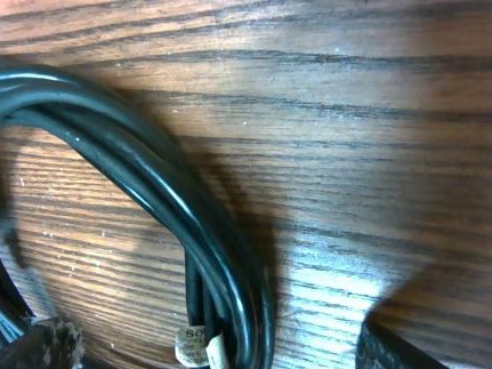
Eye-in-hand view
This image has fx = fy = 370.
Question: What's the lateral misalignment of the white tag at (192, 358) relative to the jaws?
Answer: 0.8 centimeters left

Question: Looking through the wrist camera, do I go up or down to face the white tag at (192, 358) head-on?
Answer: down

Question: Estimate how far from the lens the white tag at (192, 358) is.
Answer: 10.3 centimeters

